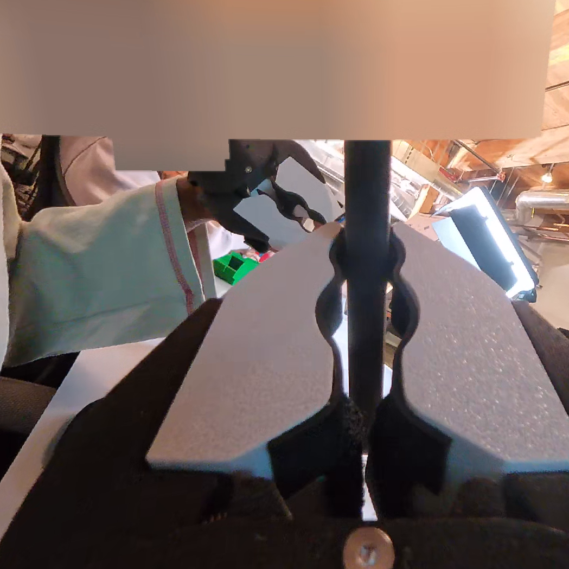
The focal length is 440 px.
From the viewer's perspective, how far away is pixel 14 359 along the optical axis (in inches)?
16.04

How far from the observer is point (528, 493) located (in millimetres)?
57

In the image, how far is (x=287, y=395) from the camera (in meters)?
0.076

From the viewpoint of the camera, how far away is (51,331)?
39.9cm

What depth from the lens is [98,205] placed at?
0.397m

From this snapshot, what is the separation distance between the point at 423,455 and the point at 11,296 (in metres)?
0.392

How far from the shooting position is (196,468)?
6.8 cm

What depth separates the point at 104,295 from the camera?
39.3 centimetres

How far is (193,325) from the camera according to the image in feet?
0.307

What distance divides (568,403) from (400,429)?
28mm

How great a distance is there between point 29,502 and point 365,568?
1.80 inches

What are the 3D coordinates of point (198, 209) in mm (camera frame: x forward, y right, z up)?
(401, -68, 68)

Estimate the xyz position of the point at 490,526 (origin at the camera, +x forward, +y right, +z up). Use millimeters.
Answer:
(51, 26, -29)

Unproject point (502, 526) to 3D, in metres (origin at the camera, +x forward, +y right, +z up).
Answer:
(0.051, 0.027, -0.029)

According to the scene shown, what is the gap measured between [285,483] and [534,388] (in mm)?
44

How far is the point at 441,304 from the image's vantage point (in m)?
0.089
